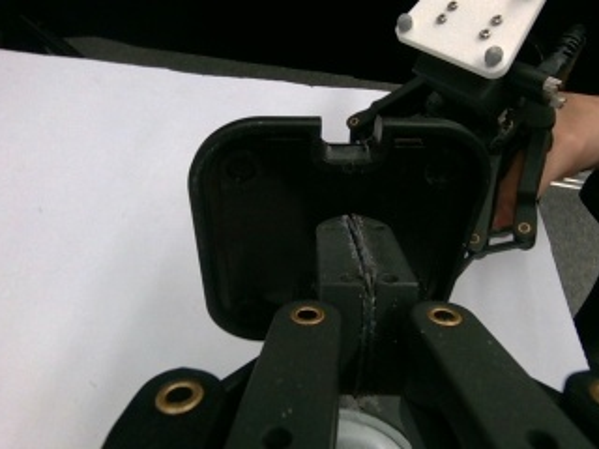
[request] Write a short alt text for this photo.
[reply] A gripper's jaws in front of a shallow black plastic piece with rounded corners, with another gripper device and part of an arm behind it.
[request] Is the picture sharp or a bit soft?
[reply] A bit soft and grainy
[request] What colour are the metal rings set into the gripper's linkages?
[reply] Brass or gold
[request] Depth reading at the point at (255, 216)? [millimeters] Format: JSON
[reply] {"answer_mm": 103}
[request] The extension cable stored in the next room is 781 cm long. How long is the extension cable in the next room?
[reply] 781 cm
